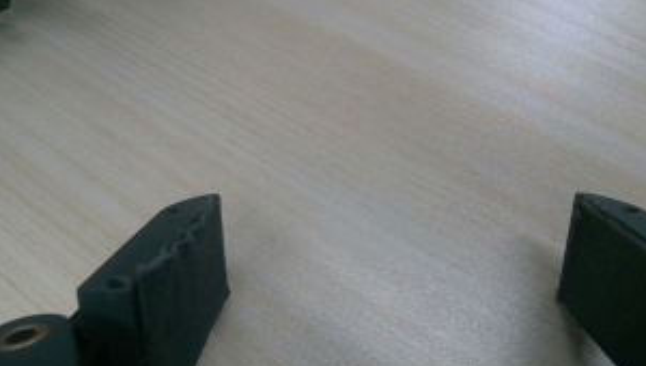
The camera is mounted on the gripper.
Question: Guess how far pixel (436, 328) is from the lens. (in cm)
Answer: 10.3cm.

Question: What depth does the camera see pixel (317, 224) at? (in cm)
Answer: 11.7cm.

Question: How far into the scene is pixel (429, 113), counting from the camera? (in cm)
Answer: 13.2cm.

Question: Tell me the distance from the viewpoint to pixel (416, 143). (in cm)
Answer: 12.8cm.

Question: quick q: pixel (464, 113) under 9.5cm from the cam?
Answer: No.

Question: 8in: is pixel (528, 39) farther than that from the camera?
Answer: No.

